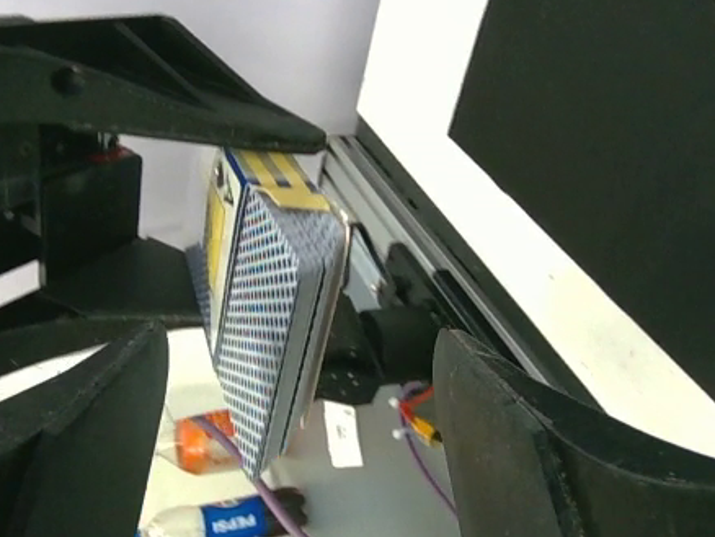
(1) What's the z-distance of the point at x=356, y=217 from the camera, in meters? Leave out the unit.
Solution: 0.674
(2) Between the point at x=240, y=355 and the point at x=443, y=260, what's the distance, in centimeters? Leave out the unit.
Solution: 36.6
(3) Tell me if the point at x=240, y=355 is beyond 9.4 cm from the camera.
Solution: yes
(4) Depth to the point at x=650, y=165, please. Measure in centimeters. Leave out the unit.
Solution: 34.0
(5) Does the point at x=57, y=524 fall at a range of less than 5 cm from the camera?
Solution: no
